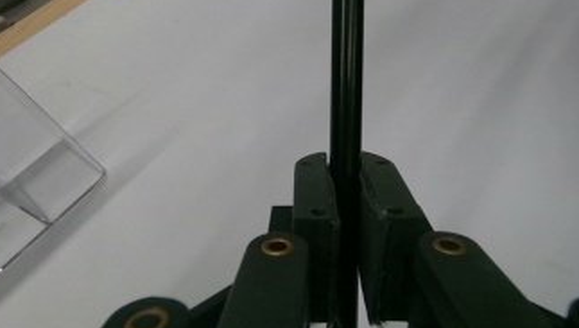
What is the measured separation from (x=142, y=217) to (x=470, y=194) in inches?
6.82

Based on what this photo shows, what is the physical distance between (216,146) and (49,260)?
0.110m

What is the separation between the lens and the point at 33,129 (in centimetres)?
19.5

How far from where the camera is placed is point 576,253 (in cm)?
16.0

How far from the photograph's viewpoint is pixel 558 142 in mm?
190

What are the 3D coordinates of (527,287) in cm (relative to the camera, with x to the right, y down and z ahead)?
(9.9, 5.1, 15.7)

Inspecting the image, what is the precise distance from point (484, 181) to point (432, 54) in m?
0.096

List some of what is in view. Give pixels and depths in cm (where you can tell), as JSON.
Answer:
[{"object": "clear divided organizer", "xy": [2, 171]}, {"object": "makeup brush", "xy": [346, 74], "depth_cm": 8.0}]

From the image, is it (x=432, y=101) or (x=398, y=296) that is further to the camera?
(x=432, y=101)

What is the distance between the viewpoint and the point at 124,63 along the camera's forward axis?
30.8cm

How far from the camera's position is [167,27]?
0.324 metres

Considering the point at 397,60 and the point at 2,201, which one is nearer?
the point at 2,201

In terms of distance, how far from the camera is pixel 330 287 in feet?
0.234

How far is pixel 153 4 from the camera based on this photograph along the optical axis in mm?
350

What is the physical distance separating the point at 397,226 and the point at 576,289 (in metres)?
0.135

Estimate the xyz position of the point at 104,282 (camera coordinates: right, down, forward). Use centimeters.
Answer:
(-9.4, 6.0, 20.1)

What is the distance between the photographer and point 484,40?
0.791 ft
